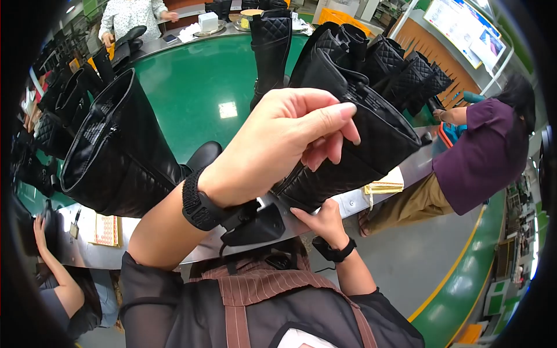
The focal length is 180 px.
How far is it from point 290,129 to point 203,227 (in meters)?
0.106

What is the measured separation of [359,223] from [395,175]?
2.791 feet

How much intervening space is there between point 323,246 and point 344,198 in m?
0.174

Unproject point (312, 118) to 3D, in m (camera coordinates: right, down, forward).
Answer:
(0.021, -0.037, 0.118)

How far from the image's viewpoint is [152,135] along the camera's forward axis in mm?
189

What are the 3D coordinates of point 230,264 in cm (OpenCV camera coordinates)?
(-13.6, 24.2, 40.3)

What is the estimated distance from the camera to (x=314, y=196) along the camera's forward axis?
12.56 inches

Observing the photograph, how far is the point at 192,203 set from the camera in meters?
0.122

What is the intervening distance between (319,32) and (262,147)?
39.7 centimetres

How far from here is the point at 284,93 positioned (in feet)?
0.405

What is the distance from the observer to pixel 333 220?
0.345 m

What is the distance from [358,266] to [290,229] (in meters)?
0.199

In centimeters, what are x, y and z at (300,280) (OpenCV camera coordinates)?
(2.6, 16.0, 22.5)

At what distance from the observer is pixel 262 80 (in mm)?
401

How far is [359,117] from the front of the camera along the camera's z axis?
147 millimetres

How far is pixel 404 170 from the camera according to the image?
1.286 m

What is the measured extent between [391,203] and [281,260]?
0.838m

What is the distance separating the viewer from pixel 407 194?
30.49 inches
